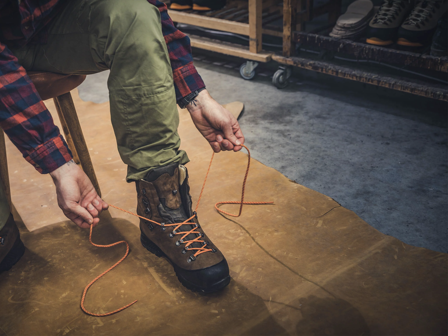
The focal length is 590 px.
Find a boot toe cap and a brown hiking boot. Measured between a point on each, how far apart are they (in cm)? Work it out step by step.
Boot toe cap: pixel (205, 277), depth: about 123.1 cm
Brown hiking boot: pixel (178, 238), depth: about 128.7 cm
Gap in the image plane: about 9.4 cm
Depth gap = 128.7 - 123.1 = 5.6 cm
Total distance = sqrt(gap in the image plane^2 + depth gap^2) = sqrt(9.4^2 + 5.6^2) = 10.9 cm
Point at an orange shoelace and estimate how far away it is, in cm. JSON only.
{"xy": [174, 232], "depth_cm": 128.7}
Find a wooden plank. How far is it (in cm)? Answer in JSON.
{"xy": [228, 49], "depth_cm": 237.3}
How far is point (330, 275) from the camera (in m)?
1.26
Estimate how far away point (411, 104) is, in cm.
199.9
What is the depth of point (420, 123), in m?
1.85
